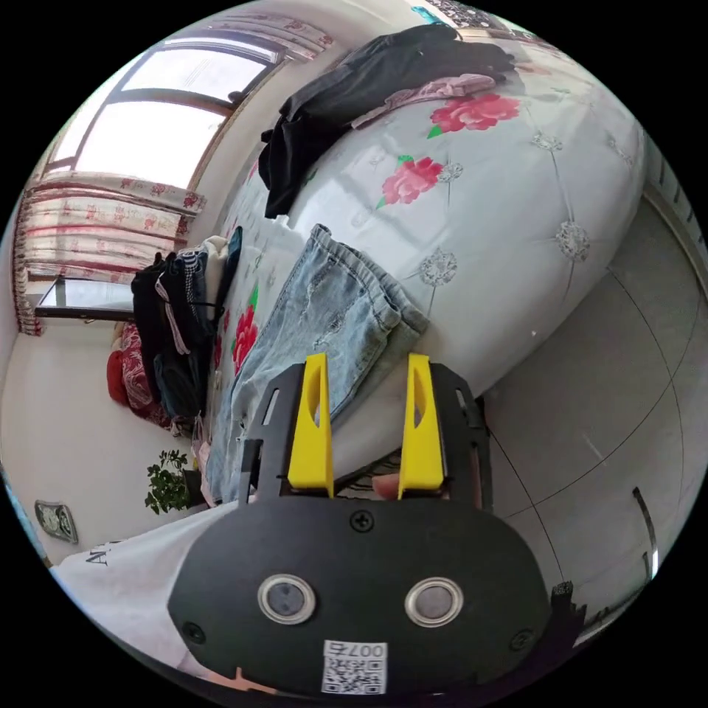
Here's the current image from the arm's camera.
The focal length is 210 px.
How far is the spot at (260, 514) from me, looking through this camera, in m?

The spot at (260, 514) has a depth from the camera of 0.045 metres.

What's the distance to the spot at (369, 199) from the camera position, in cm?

In this image, the depth of the spot at (369, 199) is roughly 22.4 centimetres.

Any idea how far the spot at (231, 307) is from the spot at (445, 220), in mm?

The real-world distance between the spot at (231, 307) and the spot at (445, 220) is approximately 706 millimetres.

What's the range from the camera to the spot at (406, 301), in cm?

The spot at (406, 301) is at a depth of 16.1 centimetres.

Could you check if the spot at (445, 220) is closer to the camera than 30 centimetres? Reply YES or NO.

YES

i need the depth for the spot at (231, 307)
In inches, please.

The range from the camera to the spot at (231, 307) is 25.1 inches.

